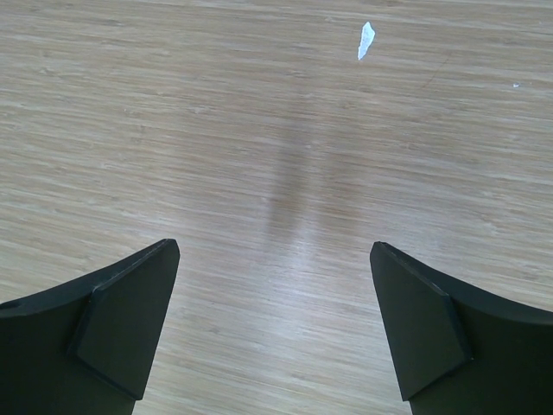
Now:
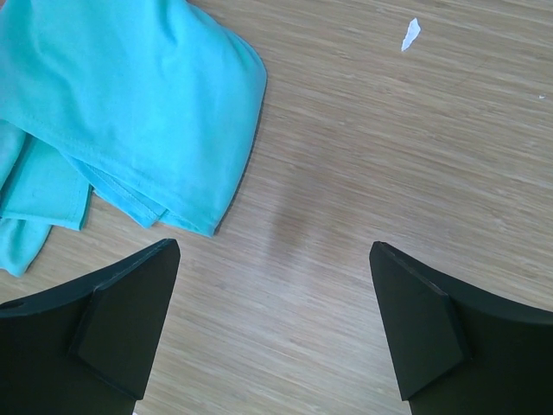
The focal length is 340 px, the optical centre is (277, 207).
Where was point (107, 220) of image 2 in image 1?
hidden
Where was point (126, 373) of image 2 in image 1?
on the gripper
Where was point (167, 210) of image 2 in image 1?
hidden
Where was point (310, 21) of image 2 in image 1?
[258, 43]
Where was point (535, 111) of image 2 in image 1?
[511, 102]
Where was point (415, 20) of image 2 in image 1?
[367, 24]
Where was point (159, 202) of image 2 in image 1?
hidden
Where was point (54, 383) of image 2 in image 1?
on the gripper
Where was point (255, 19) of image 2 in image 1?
[201, 51]
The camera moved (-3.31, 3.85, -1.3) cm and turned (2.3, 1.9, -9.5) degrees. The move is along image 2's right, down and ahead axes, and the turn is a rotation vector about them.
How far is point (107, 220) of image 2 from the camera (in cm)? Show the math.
Match in image 1: hidden, so can't triangulate
Depth by eye ≈ 32.8 cm
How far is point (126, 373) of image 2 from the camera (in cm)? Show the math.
Match in image 1: it moves with the camera, so can't triangulate
Depth by eye ≈ 10.1 cm
